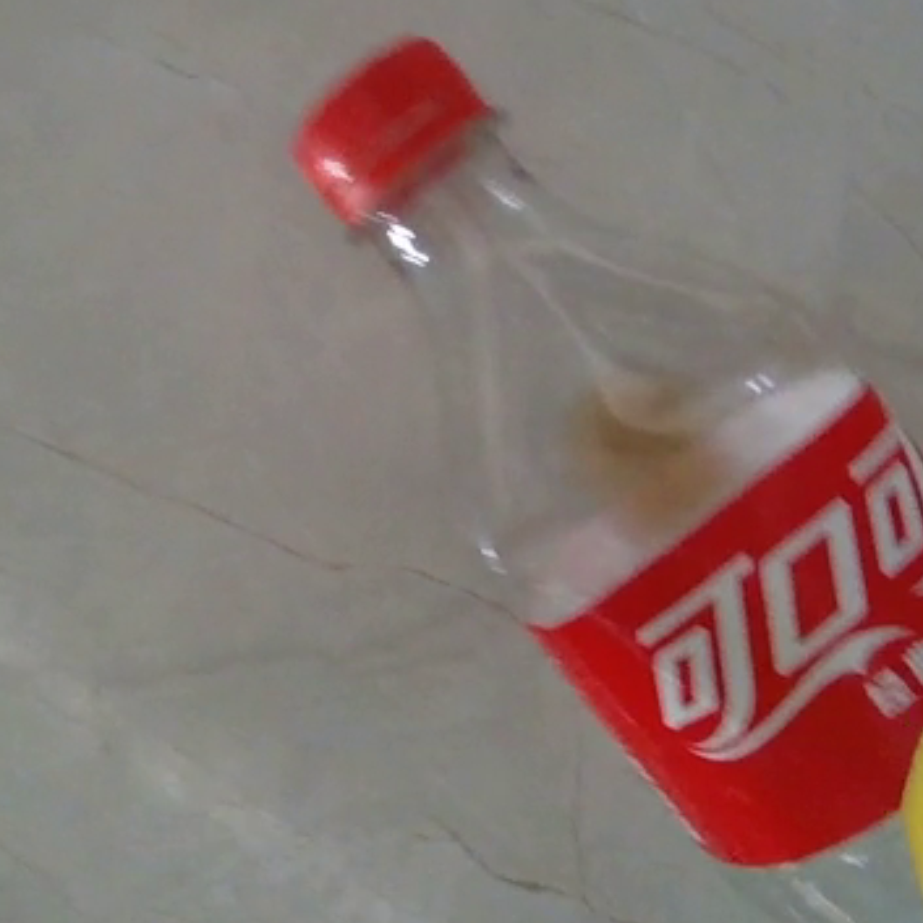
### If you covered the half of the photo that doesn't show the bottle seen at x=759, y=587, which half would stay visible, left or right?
Right.

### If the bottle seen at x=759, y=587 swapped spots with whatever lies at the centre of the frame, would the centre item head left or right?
Right.

